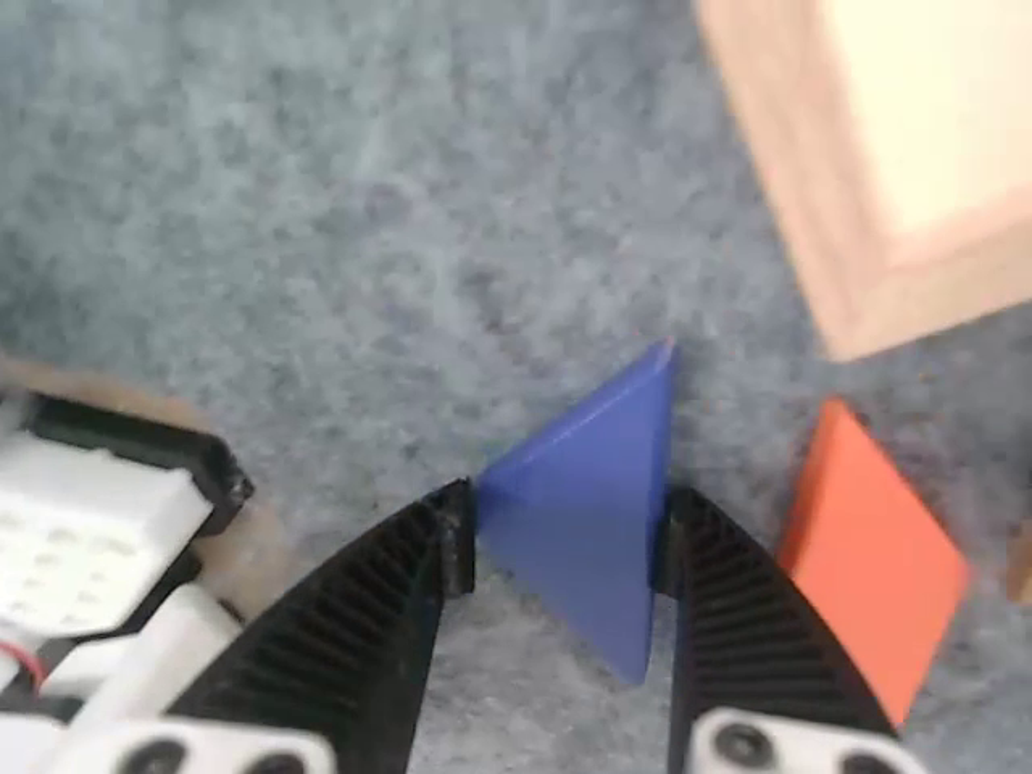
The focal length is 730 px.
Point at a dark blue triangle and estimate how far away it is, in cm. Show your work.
Location: (584, 492)
Edges: (478, 500), (661, 513)
Apparent size = √((661 − 478)² + (513 − 500)²) = 183 px
True size ≈ 3.1 cm
Depth = focal length × true size ÷ apparent size = 730 × 3.1 ÷ 183 = 12.4 cm
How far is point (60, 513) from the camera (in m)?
0.123
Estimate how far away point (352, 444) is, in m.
0.128
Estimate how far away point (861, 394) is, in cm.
10.8
